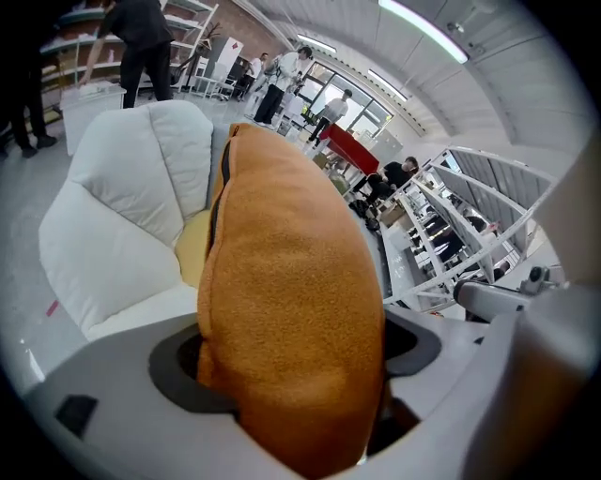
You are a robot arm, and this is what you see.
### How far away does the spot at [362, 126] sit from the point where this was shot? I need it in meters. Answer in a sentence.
The camera is 3.91m from the spot at [362, 126].

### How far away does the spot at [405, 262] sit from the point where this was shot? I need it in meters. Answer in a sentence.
The camera is 1.69m from the spot at [405, 262].

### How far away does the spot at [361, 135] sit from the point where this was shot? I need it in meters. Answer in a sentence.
The camera is 1.61m from the spot at [361, 135].

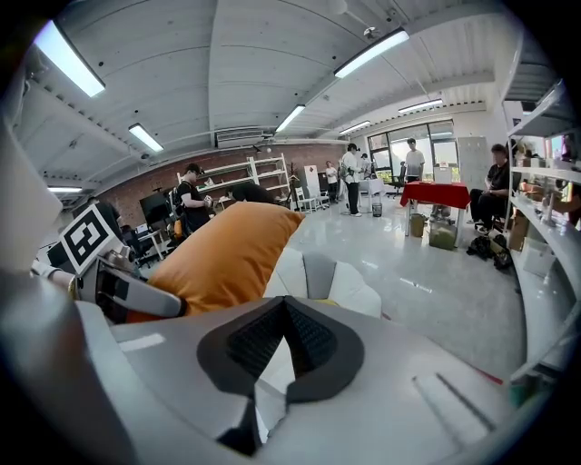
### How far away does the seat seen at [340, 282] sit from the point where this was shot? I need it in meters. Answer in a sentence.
The camera is 0.81m from the seat seen at [340, 282].

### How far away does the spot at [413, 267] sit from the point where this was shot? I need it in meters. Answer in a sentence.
The camera is 1.09m from the spot at [413, 267].

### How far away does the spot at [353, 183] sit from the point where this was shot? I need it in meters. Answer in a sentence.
The camera is 2.81m from the spot at [353, 183].

